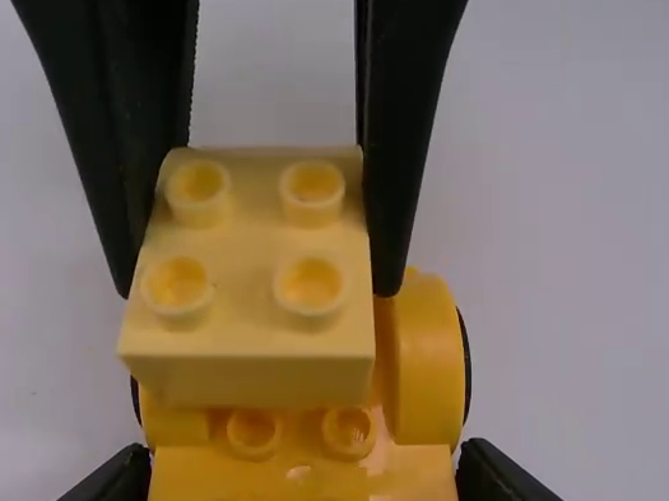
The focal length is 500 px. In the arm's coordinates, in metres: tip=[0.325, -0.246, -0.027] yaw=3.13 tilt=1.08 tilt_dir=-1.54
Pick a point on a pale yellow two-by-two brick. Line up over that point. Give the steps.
Pale yellow two-by-two brick: pixel (250, 342)
Spot straight below the gripper: (309, 470)
Error right in the image ≈ -0.004 m
Error up in the image ≈ 0.003 m
Image right, in the arm's axes = (cos(yaw), sin(yaw)) = (cos(3.13), sin(3.13)) = (-1.000, 0.012)
Image up, in the arm's axes = (-sin(yaw), cos(yaw)) = (-0.012, -1.000)
Move = error right × image right + error up × image up = -0.004 × (-1.000, 0.012) + 0.003 × (-0.012, -1.000) = (0.004, -0.003) m
Target = tip + move = (0.325, -0.246) + (0.004, -0.003) = (0.329, -0.249) m
Length of the move = √(0.004² + (-0.003)²) = 0.005 m
Lined up before the move (within 0.02 m)? 0.005 < 0.02, so yes
